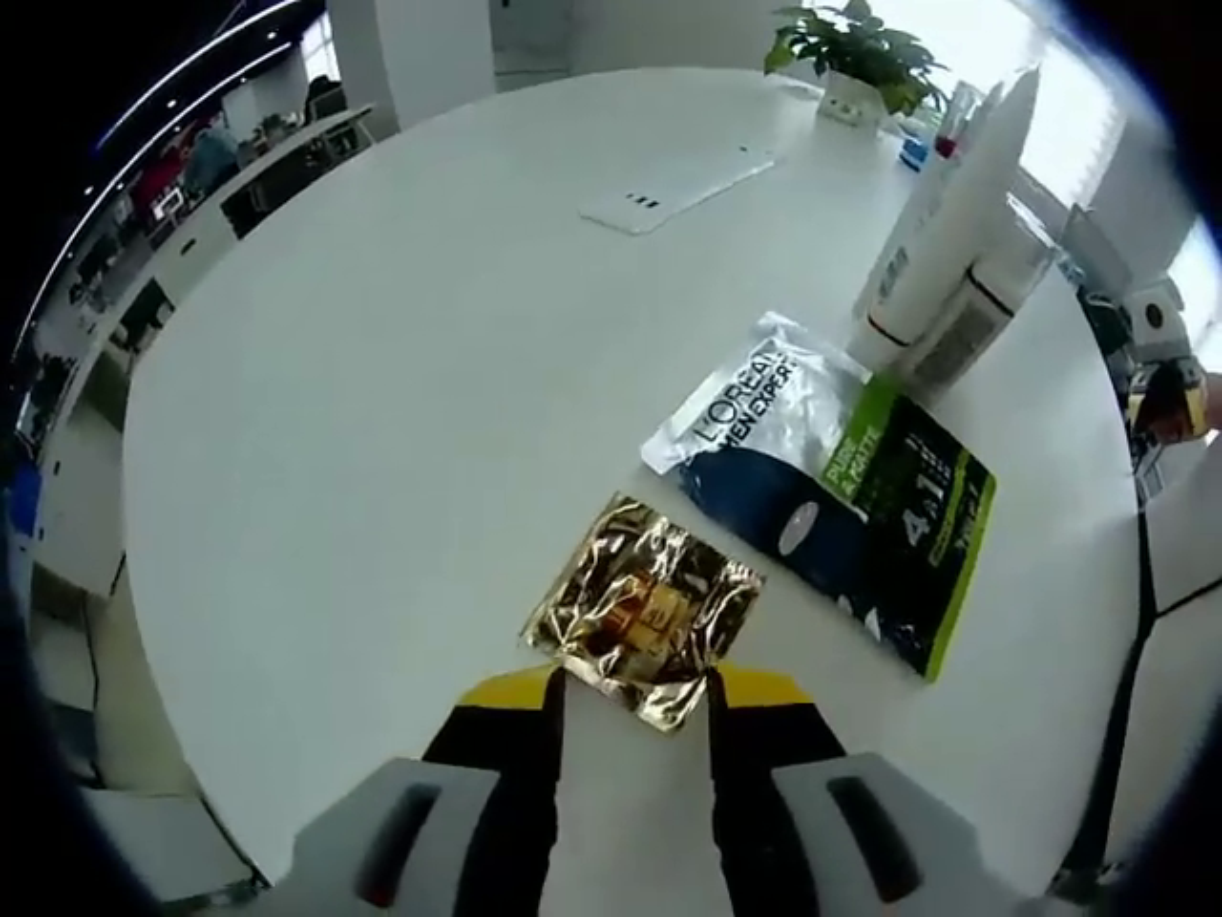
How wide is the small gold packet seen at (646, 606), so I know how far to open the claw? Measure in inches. around 2.4 inches
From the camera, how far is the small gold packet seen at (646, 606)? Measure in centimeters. around 13.2 centimeters
